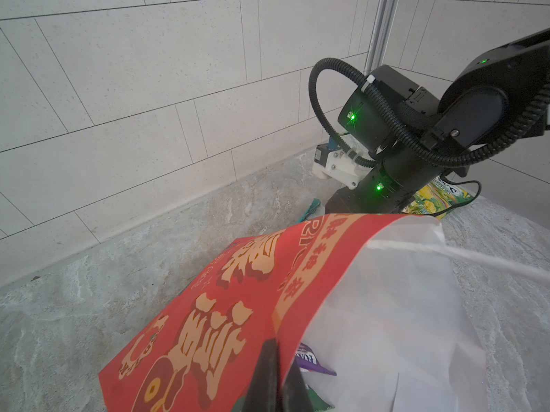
Which object has the greater depth, the spot at pixel x=33, y=66 or the spot at pixel x=468, y=106?
=> The spot at pixel x=33, y=66.
dist the spot at pixel x=304, y=395 to the spot at pixel x=311, y=226 (cm)?
=> 8.1 cm.
Which one's further back, the spot at pixel x=304, y=395 or the spot at pixel x=277, y=192?
=> The spot at pixel x=277, y=192.
From the camera, how far is the spot at pixel x=175, y=215 (cm)?
=> 49.1 cm.
Depth reading at the spot at pixel x=311, y=226 (cm)?
=> 13.3 cm.
